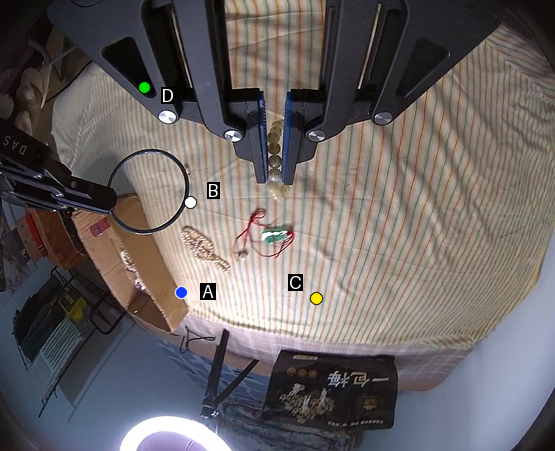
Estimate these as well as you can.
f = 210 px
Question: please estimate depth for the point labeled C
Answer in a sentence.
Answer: The point labeled C sits about 0.268 metres away.

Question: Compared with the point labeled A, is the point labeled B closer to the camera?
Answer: Yep.

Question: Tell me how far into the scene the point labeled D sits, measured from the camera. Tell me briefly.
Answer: About 0.050 metres from the camera.

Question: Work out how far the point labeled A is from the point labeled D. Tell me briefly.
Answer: ~0.373 metres

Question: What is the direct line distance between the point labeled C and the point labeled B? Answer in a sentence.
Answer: My estimate is 0.200 metres.

